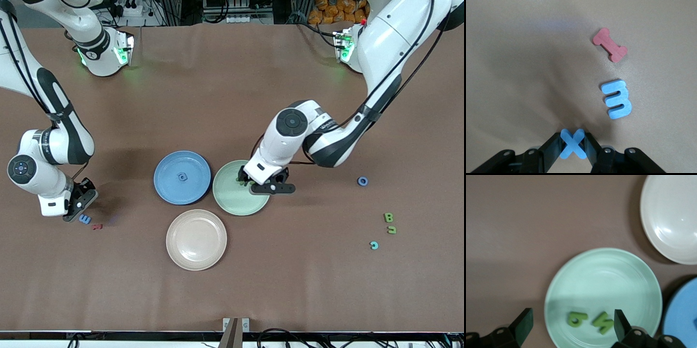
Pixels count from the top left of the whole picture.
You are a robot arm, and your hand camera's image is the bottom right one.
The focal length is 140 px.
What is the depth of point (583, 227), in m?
0.239
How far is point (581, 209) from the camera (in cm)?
23.6
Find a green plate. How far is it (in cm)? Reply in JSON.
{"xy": [603, 279], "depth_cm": 24.5}
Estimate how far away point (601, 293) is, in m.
0.246
